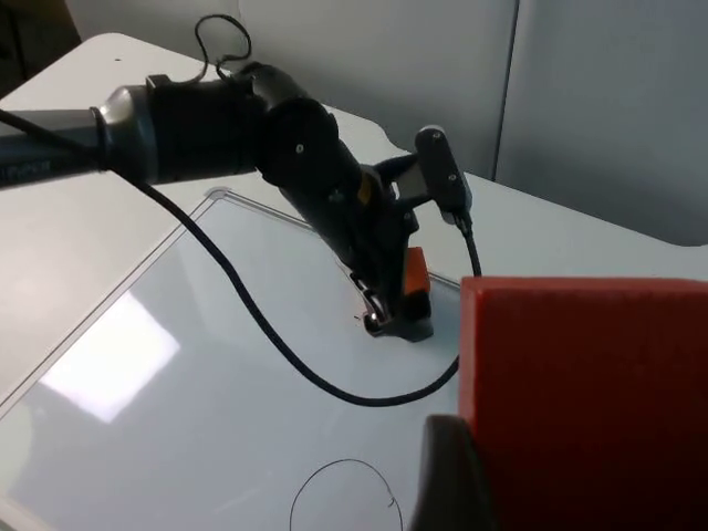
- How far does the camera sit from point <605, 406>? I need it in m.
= 0.102
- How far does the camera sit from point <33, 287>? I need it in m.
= 0.708
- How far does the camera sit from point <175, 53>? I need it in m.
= 0.986
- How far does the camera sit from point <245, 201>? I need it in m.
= 0.772
